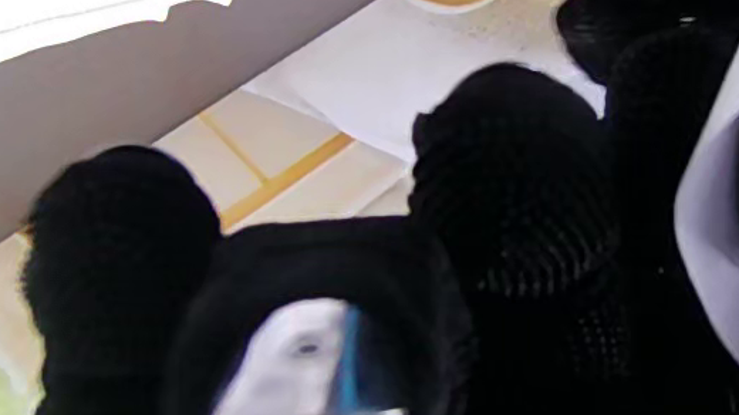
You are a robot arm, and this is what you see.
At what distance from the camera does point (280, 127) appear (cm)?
52.3 cm
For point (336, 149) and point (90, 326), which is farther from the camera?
Point (336, 149)
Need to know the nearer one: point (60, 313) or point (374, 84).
Point (60, 313)
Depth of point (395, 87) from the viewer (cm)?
54.4 cm
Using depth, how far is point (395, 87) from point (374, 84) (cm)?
1.5 cm
